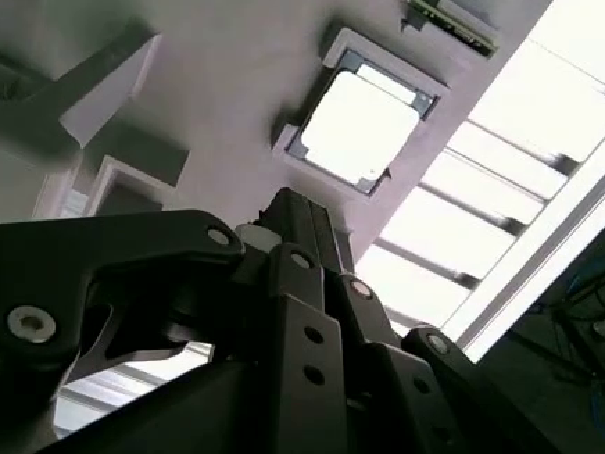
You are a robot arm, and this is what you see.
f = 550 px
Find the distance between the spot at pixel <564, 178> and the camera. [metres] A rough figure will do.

Somewhere near 0.29 metres.

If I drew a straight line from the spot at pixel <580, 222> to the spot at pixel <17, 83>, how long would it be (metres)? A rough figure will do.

Estimated: 0.29 metres.

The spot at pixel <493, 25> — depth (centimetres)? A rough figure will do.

25 centimetres from the camera.

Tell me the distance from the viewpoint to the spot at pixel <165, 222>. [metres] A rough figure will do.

Its depth is about 0.11 metres.

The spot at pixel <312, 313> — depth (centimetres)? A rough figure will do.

The camera is 10 centimetres from the spot at pixel <312, 313>.

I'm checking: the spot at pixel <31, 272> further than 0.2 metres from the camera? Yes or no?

no

